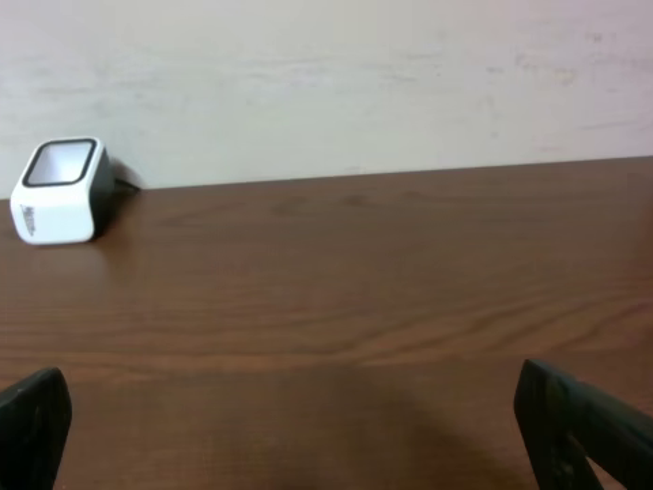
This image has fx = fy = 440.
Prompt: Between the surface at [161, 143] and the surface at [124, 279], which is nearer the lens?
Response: The surface at [124, 279].

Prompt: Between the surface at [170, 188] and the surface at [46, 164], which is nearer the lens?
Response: The surface at [46, 164].

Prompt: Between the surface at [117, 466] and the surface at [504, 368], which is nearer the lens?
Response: The surface at [117, 466].

